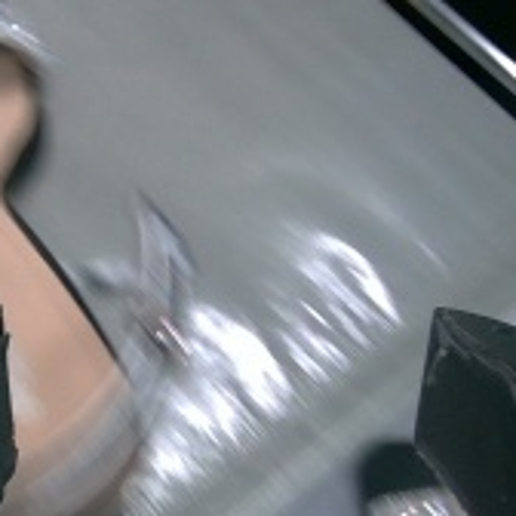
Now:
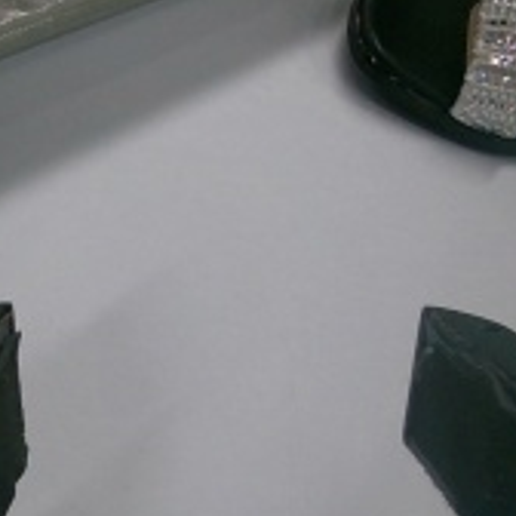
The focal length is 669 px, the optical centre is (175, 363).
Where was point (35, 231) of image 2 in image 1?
out of view
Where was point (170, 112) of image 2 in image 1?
out of view
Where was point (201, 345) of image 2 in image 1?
out of view
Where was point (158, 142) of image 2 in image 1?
out of view
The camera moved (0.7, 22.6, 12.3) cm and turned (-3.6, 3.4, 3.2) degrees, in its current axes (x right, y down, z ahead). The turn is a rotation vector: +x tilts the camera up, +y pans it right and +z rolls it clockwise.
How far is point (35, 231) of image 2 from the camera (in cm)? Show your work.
Same point in image 1: out of view, so can't triangulate
Estimated depth ≈ 19.9 cm
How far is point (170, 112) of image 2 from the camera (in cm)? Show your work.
Same point in image 1: out of view, so can't triangulate
Estimated depth ≈ 23.6 cm
